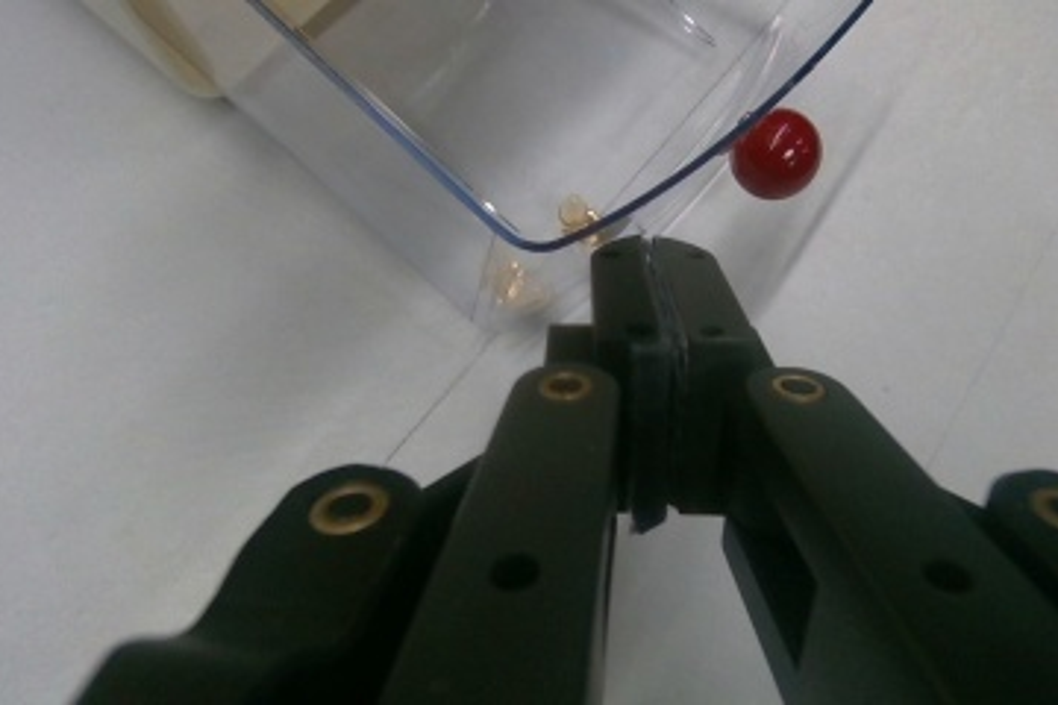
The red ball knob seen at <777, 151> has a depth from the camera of 12.2 cm.
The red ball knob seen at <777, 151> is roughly 1.7 cm across.
